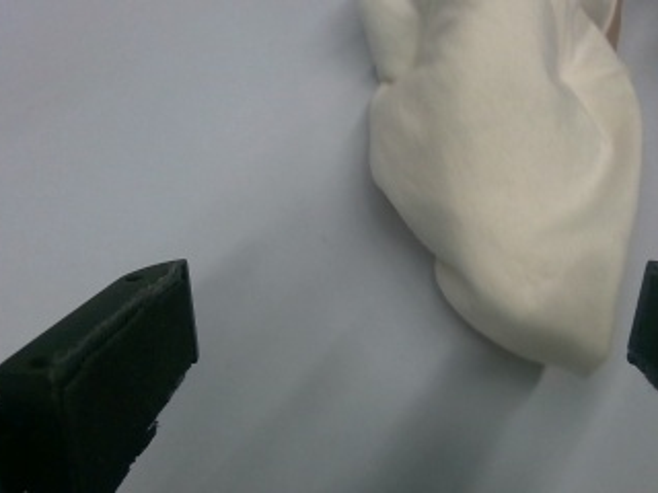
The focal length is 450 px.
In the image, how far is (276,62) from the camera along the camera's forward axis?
20.0cm

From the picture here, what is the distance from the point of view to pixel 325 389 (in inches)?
5.20

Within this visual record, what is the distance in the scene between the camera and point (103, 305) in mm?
72

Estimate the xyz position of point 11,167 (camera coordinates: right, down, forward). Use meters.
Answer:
(-0.117, -0.029, 0.177)

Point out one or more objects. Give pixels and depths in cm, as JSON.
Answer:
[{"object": "cloth", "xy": [510, 175], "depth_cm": 11.8}]

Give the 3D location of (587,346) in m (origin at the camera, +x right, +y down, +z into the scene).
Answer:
(0.069, 0.027, 0.113)

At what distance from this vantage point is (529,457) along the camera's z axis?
12.0 cm

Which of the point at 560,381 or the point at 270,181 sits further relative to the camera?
the point at 270,181

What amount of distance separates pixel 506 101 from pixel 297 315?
9.0 centimetres

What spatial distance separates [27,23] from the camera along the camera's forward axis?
218mm

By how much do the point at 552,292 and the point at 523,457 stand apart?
0.159 ft

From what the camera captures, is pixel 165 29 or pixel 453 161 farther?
pixel 165 29

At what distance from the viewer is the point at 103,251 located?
0.517ft

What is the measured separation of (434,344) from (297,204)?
69 millimetres

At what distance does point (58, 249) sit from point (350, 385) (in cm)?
10.8

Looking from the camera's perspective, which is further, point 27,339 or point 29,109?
point 29,109

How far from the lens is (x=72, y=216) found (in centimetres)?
16.5

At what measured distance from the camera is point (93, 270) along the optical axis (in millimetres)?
154
